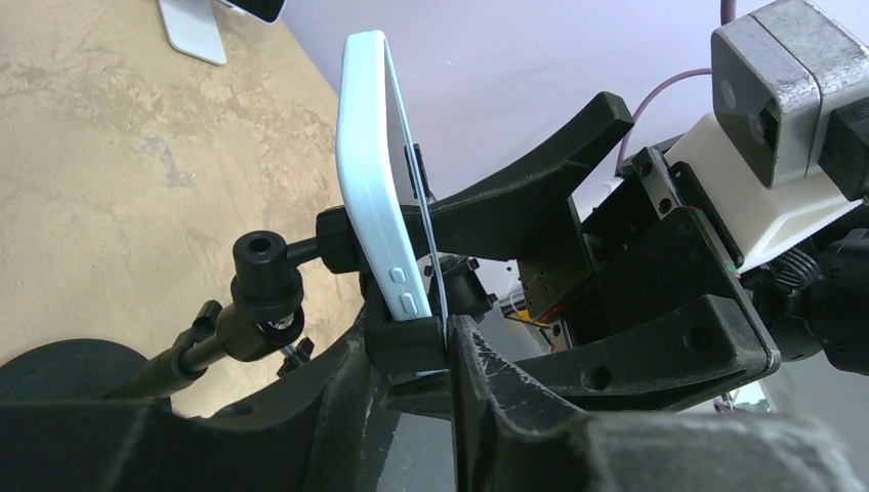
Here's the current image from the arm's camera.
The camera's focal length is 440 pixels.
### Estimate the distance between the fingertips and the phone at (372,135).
7.4 centimetres away.

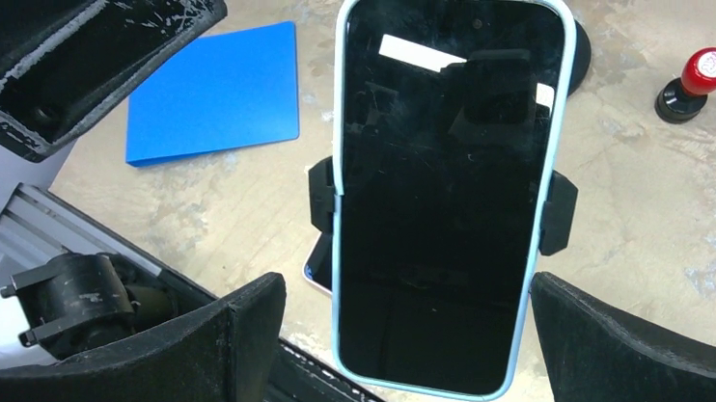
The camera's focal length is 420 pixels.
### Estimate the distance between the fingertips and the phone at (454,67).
7.4 centimetres away.

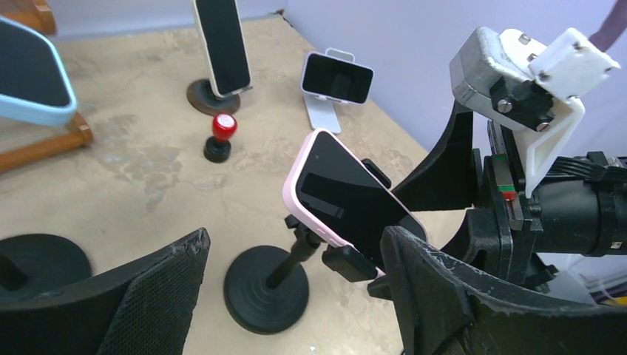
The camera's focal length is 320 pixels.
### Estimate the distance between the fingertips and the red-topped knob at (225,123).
33.9 centimetres away.

